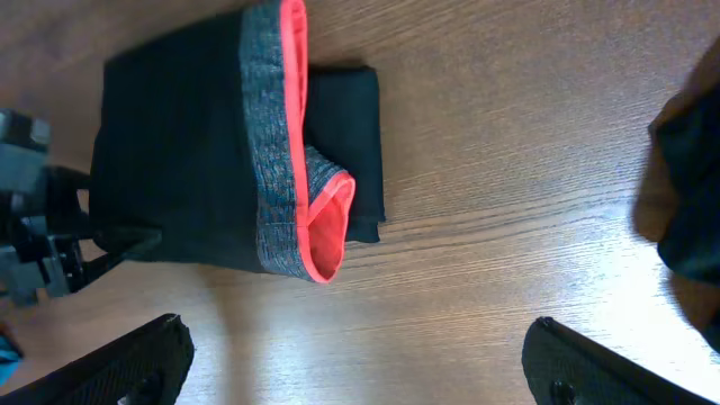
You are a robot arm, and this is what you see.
Input: In terms of depth, which comes first from the camera: point <493, 55> or point <102, 387>?
Output: That would be point <102, 387>.
Input: In terms of depth, which comes first from the camera: point <80, 128> or point <406, 78>?
Output: That would be point <406, 78>.
Input: In terms of depth, which comes first from the camera: point <62, 129> or point <467, 113>?
Output: That would be point <467, 113>.
Input: distance from camera to point <686, 37>?
Output: Maybe 24.1 cm.
Input: Give the 3D distance separating point <493, 55> and point <80, 128>.
Output: Just about 41.8 cm.
